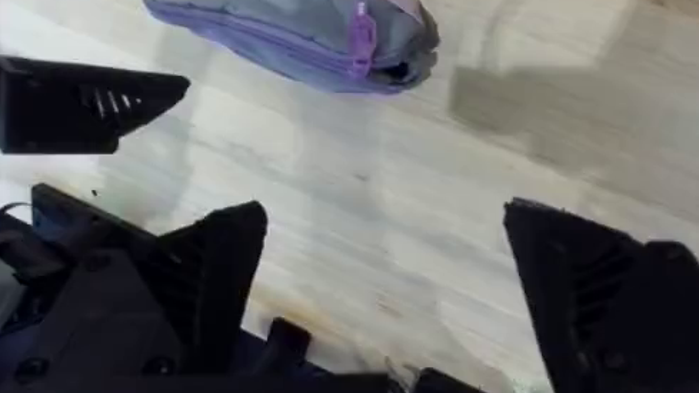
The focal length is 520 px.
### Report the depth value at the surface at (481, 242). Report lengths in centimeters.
45.8 centimeters

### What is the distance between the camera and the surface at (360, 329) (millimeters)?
546 millimeters

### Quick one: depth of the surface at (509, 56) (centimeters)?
39.2 centimeters

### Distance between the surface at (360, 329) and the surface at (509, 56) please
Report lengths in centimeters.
31.0 centimeters

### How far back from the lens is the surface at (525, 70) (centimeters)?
39.1 centimeters

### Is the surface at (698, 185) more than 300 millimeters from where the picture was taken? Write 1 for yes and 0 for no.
1

